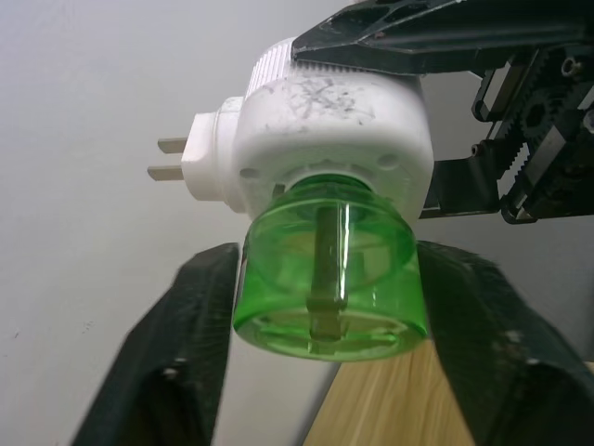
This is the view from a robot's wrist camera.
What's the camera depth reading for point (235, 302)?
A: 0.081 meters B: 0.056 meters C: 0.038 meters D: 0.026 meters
A
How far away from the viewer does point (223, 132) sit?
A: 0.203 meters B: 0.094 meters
B
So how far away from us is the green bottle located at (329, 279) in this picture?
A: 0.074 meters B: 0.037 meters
A
